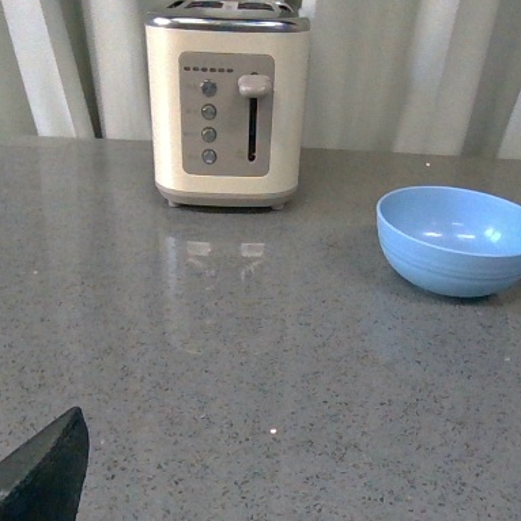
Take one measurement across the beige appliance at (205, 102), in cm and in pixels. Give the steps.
True span ≈ 14.2 cm
Opposite edges: (152, 101), (304, 105)
Span in pixels = √((304 − 152)² + (105 − 101)²) = 152 px
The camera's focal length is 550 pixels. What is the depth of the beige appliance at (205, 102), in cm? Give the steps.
Depth = focal length × true span / span in pixels = 550 × 14.2 / 152 = 51.4 cm
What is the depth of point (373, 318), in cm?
40.5
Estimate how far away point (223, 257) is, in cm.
48.1
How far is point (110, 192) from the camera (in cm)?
60.6
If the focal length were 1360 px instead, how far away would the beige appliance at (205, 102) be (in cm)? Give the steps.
Depth = focal length × true span / span in pixels = 1360 × 14.2 / 152 = 127.1 cm
